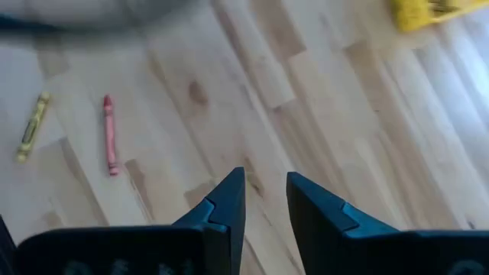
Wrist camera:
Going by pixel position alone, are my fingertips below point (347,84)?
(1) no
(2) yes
2
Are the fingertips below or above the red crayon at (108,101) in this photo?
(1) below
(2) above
1
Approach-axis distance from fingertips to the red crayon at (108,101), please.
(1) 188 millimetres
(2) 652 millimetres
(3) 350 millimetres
1
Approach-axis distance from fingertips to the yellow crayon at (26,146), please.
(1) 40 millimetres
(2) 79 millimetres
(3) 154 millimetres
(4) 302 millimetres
3
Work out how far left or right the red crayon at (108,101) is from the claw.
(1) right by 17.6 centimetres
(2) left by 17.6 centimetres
2
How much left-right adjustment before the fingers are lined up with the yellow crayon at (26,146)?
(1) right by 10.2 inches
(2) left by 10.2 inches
2
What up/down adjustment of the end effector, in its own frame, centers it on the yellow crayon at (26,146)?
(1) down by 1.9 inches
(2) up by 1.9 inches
1
